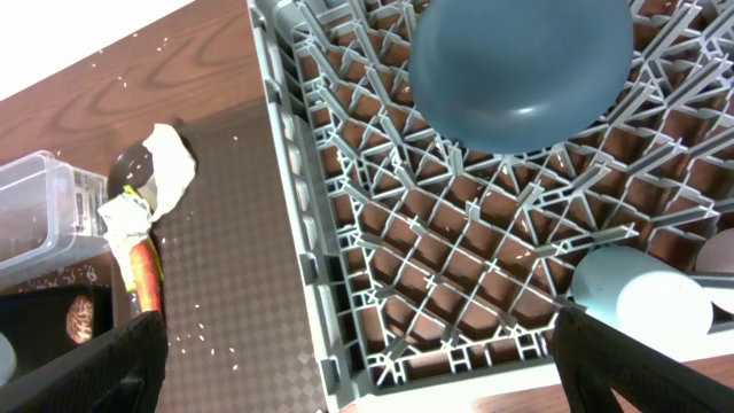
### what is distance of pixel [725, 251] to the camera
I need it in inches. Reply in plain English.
Pixel [725, 251] appears at a camera distance of 12.4 in.

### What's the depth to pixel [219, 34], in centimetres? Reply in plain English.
Relative to the camera, pixel [219, 34] sits at a depth of 55.0 cm.

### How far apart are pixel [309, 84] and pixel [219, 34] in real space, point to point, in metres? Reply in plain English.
As the crow flies, pixel [309, 84] to pixel [219, 34] is 0.195 m.

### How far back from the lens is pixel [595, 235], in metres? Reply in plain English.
The distance between the lens and pixel [595, 235] is 0.351 m.

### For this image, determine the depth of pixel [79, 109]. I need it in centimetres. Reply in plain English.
Pixel [79, 109] lies at roughly 60.5 cm from the camera.

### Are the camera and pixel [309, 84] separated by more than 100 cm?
No.

